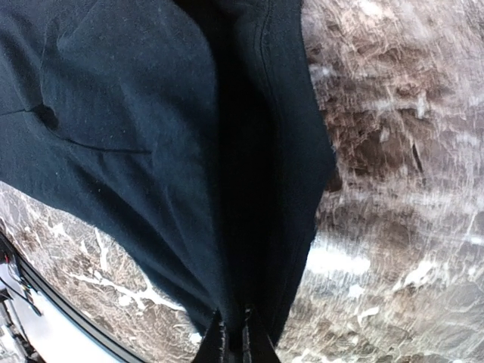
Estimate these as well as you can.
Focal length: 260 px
### Robot, how far forward along the gripper's pointing direction is the black garment seen at (160, 120) from your fingertips?
Roughly 3.5 inches.

### How far is the black garment seen at (160, 120) from the tool's pointing line, up or down, in the wrist camera image?
Nudge it 2.2 inches up.

### lateral offset of the black garment seen at (160, 120) from the gripper fingers?
That's 1.8 inches to the left.

